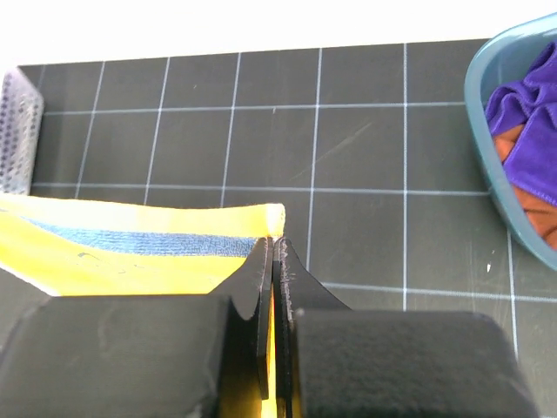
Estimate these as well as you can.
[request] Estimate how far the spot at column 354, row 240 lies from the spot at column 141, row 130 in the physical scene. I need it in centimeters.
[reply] 31.6
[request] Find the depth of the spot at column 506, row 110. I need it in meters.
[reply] 0.351
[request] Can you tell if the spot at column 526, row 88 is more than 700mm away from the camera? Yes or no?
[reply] no
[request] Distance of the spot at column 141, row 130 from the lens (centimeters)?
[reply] 46.0
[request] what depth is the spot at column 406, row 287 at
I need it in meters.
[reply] 0.359
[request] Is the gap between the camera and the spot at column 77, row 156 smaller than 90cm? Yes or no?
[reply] yes
